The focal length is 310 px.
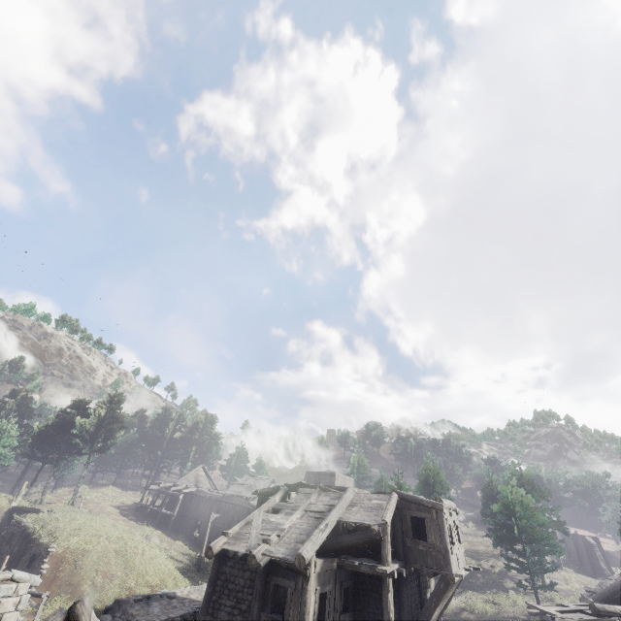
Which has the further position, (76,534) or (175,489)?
(175,489)

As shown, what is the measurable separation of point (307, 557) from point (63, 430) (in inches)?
1701

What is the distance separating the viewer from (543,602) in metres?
28.9

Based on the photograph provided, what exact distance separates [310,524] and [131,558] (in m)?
17.9

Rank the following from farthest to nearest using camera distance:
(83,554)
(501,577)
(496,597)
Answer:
(501,577) > (496,597) > (83,554)

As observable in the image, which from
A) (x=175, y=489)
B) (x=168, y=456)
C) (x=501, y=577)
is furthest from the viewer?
(x=168, y=456)

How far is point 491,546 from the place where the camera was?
154 feet

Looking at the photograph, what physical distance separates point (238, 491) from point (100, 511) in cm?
1670

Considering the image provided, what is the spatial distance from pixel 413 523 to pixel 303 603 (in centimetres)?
832

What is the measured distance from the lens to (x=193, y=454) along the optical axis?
6169 cm

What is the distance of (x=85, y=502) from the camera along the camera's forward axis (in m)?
40.9

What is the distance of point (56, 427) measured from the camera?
40.3 m

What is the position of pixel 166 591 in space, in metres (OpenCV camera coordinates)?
(-10.15, 19.79, 21.88)

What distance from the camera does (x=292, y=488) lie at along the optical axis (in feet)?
64.3

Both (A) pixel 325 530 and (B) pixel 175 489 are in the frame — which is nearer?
(A) pixel 325 530

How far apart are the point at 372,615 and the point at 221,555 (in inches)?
300

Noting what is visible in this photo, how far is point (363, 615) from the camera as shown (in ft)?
48.3

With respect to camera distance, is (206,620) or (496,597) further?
(496,597)

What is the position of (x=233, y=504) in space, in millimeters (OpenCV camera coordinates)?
(-9860, 24743, 39688)

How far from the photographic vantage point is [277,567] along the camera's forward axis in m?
13.4

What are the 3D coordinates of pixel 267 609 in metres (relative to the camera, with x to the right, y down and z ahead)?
(-1.76, 12.22, 12.67)

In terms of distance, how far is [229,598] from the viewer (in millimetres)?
13516

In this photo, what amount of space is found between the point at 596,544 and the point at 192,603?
167ft
